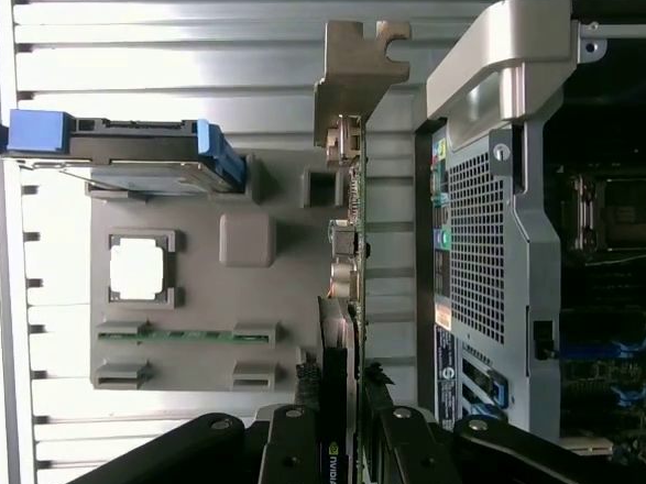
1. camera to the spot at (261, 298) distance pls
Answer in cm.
37.0
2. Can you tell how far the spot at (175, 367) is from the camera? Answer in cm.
36.7
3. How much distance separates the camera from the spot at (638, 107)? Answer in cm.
36.3
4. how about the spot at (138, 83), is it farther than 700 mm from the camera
no
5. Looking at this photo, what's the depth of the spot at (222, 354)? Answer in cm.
36.8
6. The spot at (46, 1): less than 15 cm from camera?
no
